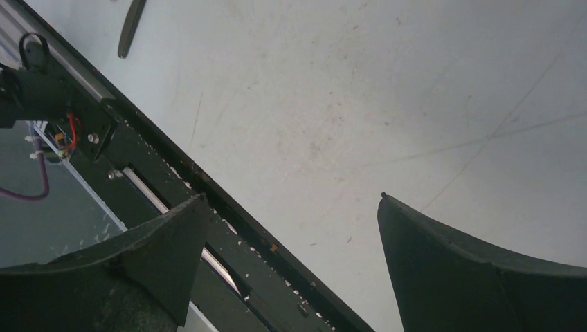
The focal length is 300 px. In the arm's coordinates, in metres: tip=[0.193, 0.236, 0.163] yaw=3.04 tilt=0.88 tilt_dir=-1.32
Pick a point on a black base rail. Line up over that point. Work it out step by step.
Black base rail: pixel (208, 187)
Going straight down, the gripper lands at: (352, 171)
Error right in the image ≈ -0.173 m
Error up in the image ≈ -0.027 m
Image right, in the arm's axes = (cos(yaw), sin(yaw)) = (cos(3.04), sin(3.04)) = (-0.995, 0.101)
Image up, in the arm's axes = (-sin(yaw), cos(yaw)) = (-0.101, -0.995)
Move = error right × image right + error up × image up = -0.173 × (-0.995, 0.101) + (-0.027) × (-0.101, -0.995) = (0.175, 0.009) m
New position = tip + move = (0.193, 0.236) + (0.175, 0.009) = (0.368, 0.245) m
Length of the move = √(0.175² + 0.009²) = 0.175 m
Lined up already (within 0.02 m)? 0.175 ≥ 0.02, so no
